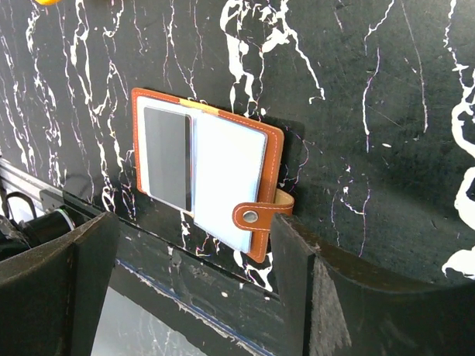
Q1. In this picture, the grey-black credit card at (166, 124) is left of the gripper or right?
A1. left

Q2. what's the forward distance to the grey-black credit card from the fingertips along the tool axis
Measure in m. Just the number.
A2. 0.13

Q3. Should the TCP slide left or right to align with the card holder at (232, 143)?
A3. right

